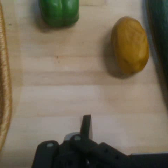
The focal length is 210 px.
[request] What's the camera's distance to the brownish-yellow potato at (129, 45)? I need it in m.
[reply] 0.312 metres
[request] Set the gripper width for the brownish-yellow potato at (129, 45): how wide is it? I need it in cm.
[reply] 5.3 centimetres
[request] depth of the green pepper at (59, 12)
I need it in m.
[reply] 0.323 metres
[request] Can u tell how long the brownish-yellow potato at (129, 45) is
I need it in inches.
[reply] 3.6 inches
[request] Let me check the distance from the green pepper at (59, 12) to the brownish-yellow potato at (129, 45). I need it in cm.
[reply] 11.8 centimetres
